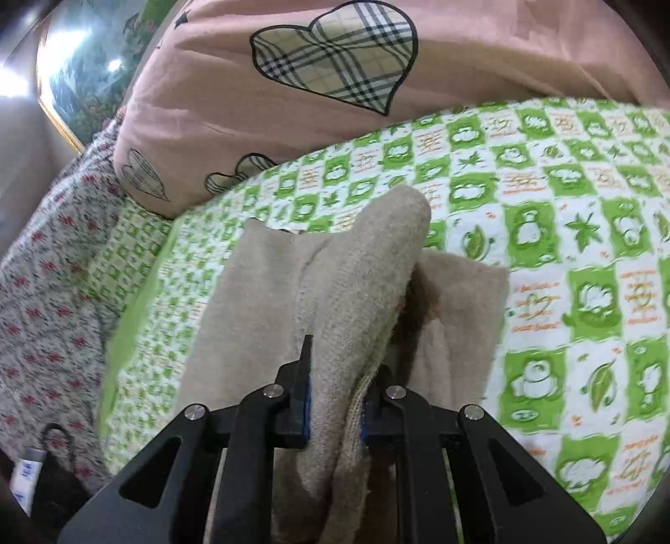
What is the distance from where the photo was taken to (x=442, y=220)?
0.168 metres

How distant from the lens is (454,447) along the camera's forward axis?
0.216 ft

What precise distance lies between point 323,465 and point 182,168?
0.546 m

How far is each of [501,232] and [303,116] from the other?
28.2 centimetres

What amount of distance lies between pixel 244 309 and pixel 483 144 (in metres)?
0.270

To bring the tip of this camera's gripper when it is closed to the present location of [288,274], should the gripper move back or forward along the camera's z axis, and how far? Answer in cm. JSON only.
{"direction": "forward", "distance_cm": 10.5}

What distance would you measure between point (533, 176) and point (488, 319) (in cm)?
11.5

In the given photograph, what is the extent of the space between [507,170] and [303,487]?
0.231 metres

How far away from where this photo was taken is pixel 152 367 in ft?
1.138

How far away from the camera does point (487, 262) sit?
0.138 m

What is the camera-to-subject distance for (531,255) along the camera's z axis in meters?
0.119

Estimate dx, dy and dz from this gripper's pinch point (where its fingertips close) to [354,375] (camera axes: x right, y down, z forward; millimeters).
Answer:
(7, -1, -40)

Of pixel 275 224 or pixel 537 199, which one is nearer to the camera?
pixel 537 199

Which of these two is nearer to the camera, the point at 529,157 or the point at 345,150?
the point at 529,157

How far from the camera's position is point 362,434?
7.3cm

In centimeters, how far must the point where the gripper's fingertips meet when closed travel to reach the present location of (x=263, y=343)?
10.0

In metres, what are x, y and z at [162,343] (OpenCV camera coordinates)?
(-0.292, 0.111, 0.365)

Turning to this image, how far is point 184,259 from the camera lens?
1.472ft

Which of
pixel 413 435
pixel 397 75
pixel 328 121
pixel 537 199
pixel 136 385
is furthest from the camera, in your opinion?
pixel 136 385

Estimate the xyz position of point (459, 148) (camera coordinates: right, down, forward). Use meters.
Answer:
(0.117, -0.121, 0.198)

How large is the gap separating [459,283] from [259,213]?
11.48 inches

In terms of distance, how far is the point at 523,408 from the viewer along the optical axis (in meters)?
0.089

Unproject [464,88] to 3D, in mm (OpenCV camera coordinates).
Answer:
(141, -204, 196)

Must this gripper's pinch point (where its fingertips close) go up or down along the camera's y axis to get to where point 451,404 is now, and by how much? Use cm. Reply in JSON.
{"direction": "down", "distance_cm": 2.6}

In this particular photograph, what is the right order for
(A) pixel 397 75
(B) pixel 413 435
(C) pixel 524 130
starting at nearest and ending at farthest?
1. (B) pixel 413 435
2. (C) pixel 524 130
3. (A) pixel 397 75

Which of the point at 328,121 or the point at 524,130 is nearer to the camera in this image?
the point at 524,130

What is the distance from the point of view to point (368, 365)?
94 millimetres
